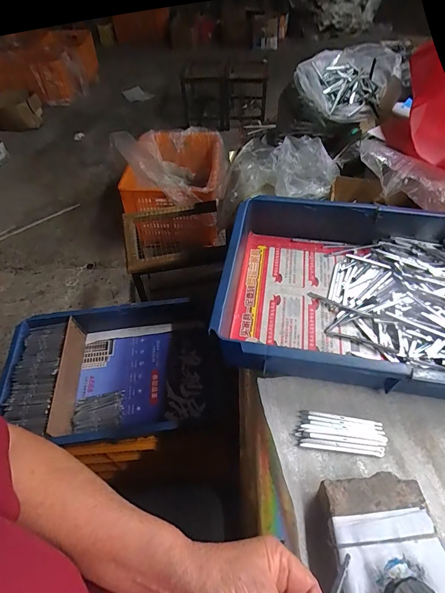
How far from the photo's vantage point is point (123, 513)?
0.272 meters

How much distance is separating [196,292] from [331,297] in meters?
0.701

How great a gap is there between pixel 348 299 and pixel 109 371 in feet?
1.683

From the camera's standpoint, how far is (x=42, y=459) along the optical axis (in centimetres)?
28.7

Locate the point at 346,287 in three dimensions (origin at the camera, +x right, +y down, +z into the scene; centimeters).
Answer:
(18.4, -1.4, 50.7)

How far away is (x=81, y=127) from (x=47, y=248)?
66.4cm

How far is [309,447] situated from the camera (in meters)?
0.378

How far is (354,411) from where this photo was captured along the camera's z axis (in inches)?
15.93

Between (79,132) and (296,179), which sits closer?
(296,179)

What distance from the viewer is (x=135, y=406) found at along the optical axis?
687 mm

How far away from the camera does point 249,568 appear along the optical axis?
9.64 inches

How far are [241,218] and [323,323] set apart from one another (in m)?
0.193

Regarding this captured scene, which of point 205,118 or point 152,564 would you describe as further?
point 205,118

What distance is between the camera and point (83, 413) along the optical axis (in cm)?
66.4

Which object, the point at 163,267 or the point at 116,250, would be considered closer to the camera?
the point at 163,267

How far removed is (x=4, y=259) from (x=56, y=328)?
2.321 ft

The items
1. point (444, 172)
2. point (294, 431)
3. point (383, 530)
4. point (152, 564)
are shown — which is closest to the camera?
point (152, 564)

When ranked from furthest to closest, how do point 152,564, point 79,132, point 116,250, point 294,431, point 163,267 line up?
point 79,132
point 116,250
point 163,267
point 294,431
point 152,564

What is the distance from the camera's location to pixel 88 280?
1.246 meters

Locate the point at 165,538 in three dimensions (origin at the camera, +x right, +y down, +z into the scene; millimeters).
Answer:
(-44, 183, 260)

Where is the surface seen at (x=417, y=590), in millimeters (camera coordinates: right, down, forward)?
(148, 224, 261)

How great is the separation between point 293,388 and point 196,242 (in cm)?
92.2

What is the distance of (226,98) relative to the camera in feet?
5.374
